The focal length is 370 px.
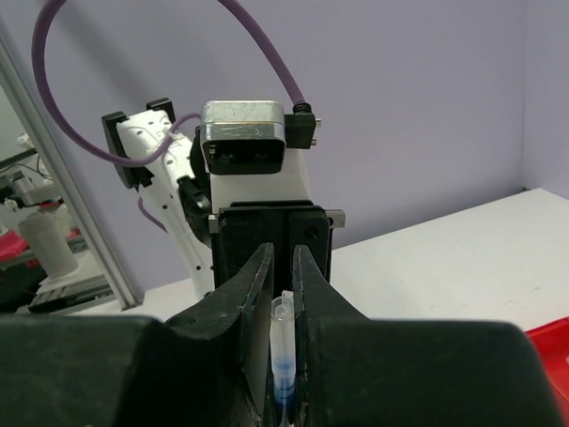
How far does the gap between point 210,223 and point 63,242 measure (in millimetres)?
1034

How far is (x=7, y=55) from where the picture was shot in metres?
0.613

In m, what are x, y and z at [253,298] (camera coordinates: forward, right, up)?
(0.091, -0.007, -0.021)

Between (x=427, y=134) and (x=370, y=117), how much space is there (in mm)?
151

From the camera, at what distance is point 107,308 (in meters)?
0.854

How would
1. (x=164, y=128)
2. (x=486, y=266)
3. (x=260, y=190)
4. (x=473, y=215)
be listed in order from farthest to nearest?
(x=473, y=215) > (x=486, y=266) > (x=164, y=128) > (x=260, y=190)

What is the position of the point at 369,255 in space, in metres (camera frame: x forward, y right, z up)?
(0.799, 0.185, -0.092)

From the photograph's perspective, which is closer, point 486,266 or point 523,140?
point 486,266

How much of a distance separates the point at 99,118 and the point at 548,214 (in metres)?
0.938

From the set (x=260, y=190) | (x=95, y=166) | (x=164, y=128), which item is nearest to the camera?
(x=260, y=190)

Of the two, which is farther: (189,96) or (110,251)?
(110,251)

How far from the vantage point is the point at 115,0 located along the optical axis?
2.037 feet

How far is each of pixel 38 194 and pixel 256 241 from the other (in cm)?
87.6

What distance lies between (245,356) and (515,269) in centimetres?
72.7

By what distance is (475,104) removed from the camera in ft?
2.708

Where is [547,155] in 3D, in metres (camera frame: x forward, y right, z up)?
(0.826, 0.614, 0.136)

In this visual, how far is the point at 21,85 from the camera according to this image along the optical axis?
0.630 m

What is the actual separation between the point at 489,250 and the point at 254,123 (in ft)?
2.254

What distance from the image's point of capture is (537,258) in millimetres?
659

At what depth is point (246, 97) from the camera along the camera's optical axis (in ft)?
2.368

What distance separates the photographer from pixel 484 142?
34.14 inches

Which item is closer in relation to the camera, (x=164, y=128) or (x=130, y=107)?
(x=164, y=128)

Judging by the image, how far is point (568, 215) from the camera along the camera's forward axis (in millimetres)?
749
